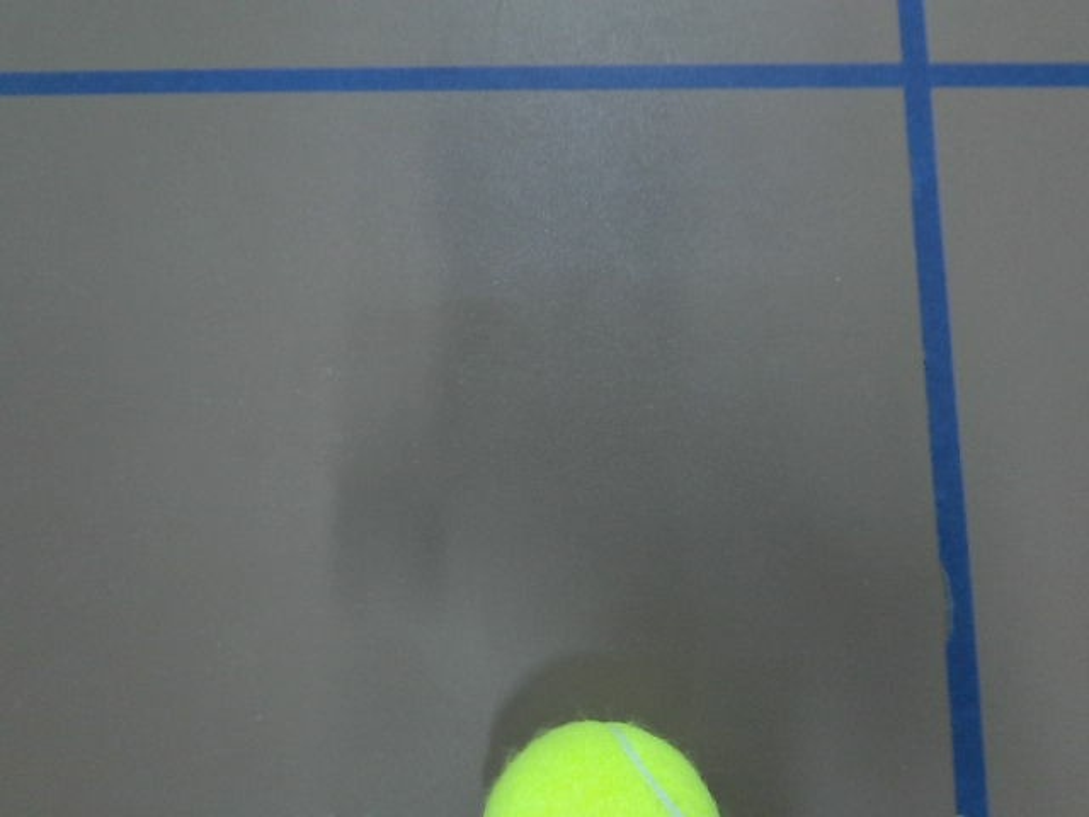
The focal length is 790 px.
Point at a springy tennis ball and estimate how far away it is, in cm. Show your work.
Location: (587, 766)
Edge pixels: (506, 768), (693, 768)
Apparent size = 693 - 506 = 187 px
Real size ≈ 5.5 cm
Depth = focal length · real size / apparent size = 790 · 5.5 / 187 = 23.2 cm
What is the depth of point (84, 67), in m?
0.31
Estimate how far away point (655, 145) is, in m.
0.30
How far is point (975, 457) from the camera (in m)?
0.27
